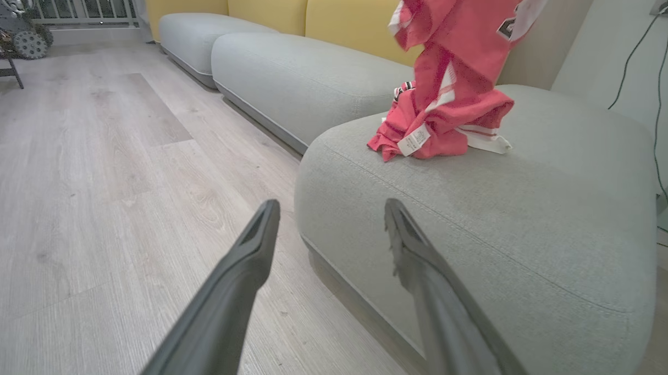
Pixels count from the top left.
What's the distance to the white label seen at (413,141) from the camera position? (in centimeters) 40.4
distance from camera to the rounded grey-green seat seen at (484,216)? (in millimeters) 359
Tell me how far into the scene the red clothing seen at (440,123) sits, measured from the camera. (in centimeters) 39.8
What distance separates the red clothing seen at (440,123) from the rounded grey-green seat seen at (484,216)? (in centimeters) 14.8
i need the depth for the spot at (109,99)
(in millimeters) 1428
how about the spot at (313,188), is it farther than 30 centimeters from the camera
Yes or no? yes
